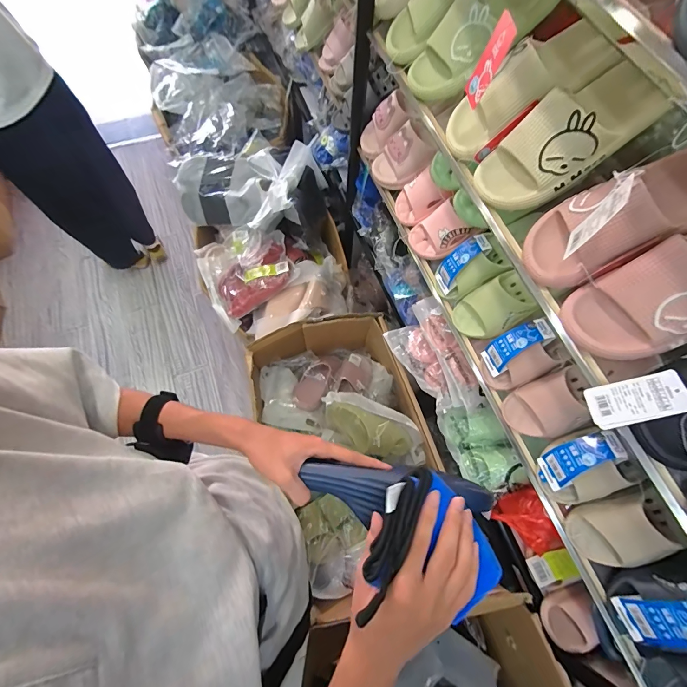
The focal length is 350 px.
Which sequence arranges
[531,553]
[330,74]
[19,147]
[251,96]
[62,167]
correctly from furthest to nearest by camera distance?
[251,96] > [62,167] > [19,147] > [330,74] > [531,553]

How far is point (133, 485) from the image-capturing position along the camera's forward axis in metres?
0.31

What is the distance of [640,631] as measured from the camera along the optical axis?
20.73 inches

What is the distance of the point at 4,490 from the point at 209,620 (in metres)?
0.21

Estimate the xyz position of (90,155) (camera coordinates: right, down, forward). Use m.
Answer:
(-1.024, -0.758, 1.375)

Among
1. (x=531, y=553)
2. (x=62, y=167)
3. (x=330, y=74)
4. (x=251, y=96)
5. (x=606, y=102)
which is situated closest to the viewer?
(x=606, y=102)

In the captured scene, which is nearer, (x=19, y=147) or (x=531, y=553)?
(x=531, y=553)

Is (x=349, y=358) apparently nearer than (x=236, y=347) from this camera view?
Yes

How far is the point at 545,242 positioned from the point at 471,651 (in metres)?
1.18

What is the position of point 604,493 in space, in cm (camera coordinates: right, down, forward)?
(42.0, 24.1, 56.8)

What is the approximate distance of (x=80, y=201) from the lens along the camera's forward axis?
1.48 metres

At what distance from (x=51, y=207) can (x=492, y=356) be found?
1791 millimetres

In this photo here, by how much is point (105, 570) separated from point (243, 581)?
0.526 feet

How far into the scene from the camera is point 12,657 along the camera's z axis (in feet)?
0.56

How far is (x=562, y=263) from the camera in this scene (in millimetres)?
464

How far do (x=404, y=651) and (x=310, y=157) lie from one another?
4.318 ft

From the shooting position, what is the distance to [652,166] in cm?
43.5

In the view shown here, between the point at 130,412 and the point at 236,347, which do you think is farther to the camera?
the point at 236,347

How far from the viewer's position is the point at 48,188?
1.35 meters

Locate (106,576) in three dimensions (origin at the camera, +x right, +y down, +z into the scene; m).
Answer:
(-0.166, 0.162, 0.241)

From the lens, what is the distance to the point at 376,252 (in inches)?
41.05

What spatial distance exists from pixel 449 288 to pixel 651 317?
382 mm

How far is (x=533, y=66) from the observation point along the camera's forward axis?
0.49 metres
